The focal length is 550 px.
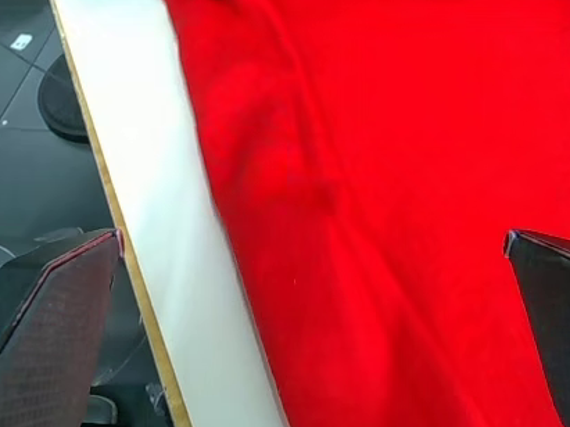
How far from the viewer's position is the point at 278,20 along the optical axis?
262mm

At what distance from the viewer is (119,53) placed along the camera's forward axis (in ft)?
0.880

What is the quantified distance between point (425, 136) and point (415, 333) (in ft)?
0.266

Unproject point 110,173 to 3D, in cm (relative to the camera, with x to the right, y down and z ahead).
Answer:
(-7.4, -1.7, 23.1)

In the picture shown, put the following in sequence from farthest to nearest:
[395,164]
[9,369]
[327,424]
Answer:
[395,164] > [327,424] > [9,369]

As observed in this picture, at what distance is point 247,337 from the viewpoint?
18.8 cm

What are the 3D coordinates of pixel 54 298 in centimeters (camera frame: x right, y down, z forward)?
(-3.2, 1.2, 7.6)

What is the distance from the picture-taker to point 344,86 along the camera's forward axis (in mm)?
235

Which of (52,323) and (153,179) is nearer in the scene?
(52,323)

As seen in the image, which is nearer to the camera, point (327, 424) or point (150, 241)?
point (327, 424)

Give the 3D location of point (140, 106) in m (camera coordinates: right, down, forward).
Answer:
(-0.066, -0.050, 0.249)

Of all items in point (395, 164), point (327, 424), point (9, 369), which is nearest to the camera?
point (9, 369)

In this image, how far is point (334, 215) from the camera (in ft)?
0.662

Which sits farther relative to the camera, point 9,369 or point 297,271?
point 297,271

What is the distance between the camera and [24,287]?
72mm

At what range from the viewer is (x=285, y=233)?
0.665 ft

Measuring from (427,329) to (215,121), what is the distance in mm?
125

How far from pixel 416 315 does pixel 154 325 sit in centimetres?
9.1

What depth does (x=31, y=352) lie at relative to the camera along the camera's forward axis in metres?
0.068

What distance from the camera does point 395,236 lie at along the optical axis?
19.4cm

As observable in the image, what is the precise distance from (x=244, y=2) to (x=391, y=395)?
0.199 m

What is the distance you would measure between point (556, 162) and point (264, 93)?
0.404 ft

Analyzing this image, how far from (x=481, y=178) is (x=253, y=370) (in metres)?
0.108
